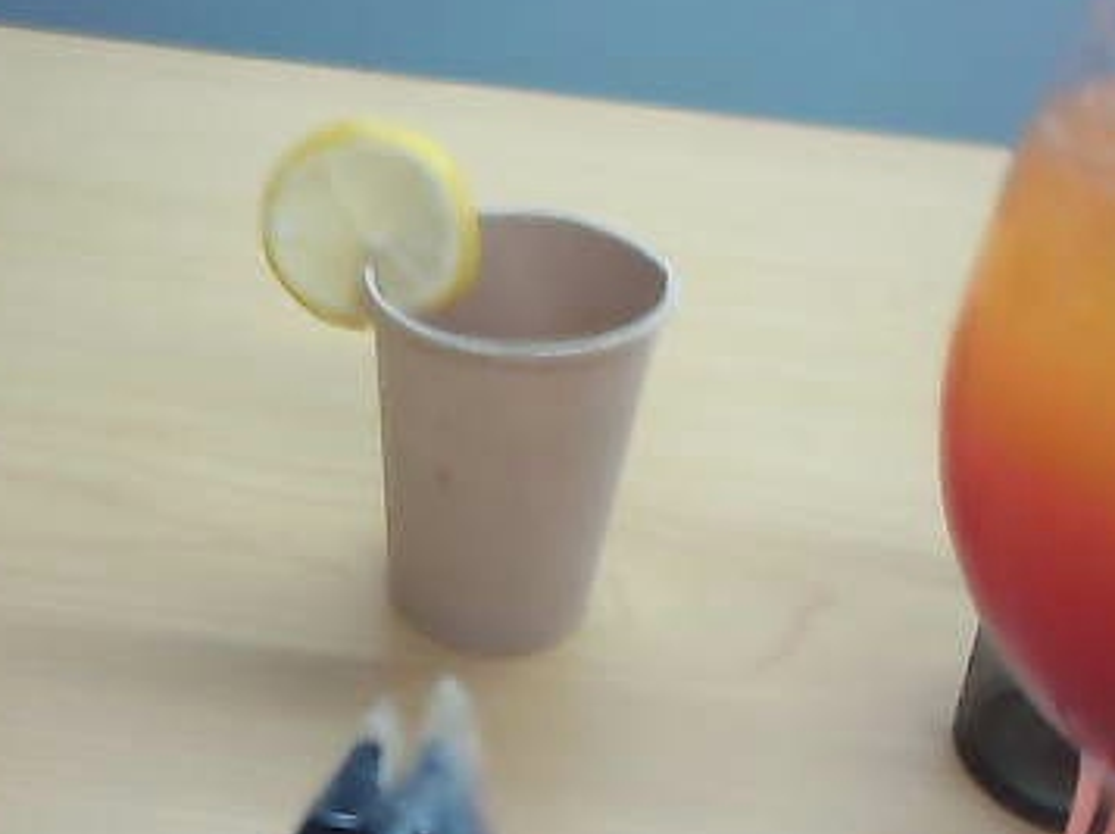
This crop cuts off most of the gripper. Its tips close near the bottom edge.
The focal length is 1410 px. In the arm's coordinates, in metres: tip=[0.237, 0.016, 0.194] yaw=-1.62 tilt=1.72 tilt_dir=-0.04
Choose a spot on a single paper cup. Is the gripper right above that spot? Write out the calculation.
Single paper cup: at (507, 435)
Going straight down, the gripper lands: below the picture
Error right in the picture ≈ 0.006 m
Error up in the picture ≈ 0.203 m
Picture right, in the arm's axes = (cos(yaw), sin(yaw)) = (cos(-1.62), sin(-1.62)) = (-0.049, -0.999)
Picture up, in the arm's axes = (-sin(yaw), cos(yaw)) = (0.999, -0.049)
Move = error right × picture right + error up × picture up = 0.006 × (-0.049, -0.999) + 0.203 × (0.999, -0.049) = (0.203, -0.016) m
Target = tip + move = (0.237, 0.016) + (0.203, -0.016) = (0.440, 0.000) m
Length of the move = √(0.203² + (-0.016)²) = 0.204 m
Lined up (within 0.02 m)? 0.204 ≥ 0.02, so no
